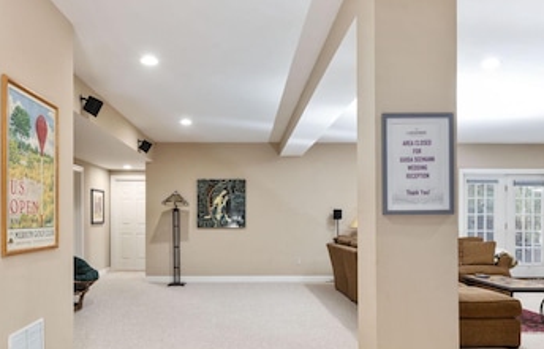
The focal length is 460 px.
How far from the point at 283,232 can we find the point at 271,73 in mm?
4589

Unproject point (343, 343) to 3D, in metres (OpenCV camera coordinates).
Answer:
(0.68, 1.61, 4.25)

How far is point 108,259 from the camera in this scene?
32.8 ft

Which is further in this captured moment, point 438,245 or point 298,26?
point 298,26

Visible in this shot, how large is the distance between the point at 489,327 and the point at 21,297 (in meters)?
3.79

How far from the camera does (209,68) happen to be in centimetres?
449

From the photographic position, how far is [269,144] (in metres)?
8.84

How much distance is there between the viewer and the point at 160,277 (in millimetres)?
8602

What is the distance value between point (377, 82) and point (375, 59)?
0.40ft

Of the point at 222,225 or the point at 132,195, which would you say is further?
the point at 132,195

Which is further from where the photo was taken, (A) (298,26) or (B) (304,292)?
(B) (304,292)

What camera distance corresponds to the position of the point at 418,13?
95.1 inches

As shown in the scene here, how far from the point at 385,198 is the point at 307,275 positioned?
6.53 metres

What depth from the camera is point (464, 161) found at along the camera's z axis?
8857 mm

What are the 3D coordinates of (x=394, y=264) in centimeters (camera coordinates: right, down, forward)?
(62, 46, 229)

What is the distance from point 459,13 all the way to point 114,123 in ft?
14.4

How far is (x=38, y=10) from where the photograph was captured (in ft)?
9.68

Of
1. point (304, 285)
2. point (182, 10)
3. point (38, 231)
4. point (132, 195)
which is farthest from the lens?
point (132, 195)

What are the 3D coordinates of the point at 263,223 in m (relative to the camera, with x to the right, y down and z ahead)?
(-0.16, 0.95, 8.66)

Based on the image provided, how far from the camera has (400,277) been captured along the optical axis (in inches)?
90.0

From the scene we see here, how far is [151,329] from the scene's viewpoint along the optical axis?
4857mm

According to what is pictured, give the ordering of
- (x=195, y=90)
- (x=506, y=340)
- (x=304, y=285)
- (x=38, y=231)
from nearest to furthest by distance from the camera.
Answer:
1. (x=38, y=231)
2. (x=506, y=340)
3. (x=195, y=90)
4. (x=304, y=285)

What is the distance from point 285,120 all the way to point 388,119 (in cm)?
450
